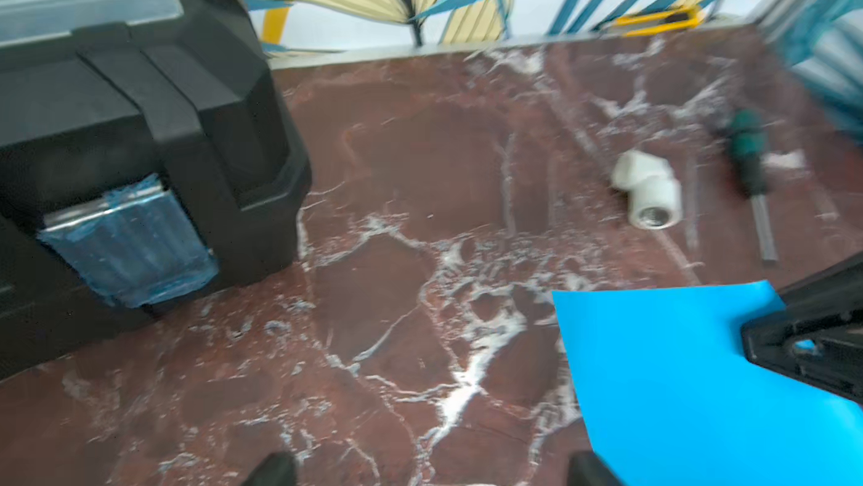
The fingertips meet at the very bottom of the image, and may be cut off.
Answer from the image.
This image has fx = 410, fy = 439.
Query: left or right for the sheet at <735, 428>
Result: right
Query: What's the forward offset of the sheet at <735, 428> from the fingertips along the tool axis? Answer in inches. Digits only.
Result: 2.2
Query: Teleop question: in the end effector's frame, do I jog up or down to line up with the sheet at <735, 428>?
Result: down
